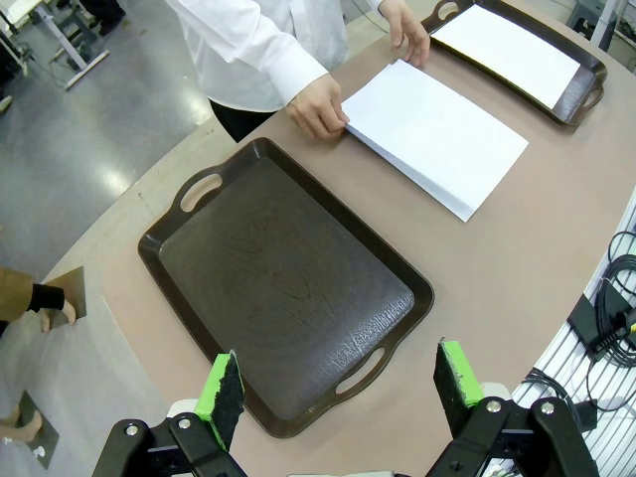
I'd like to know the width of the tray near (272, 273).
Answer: Roughly 0.29 m.
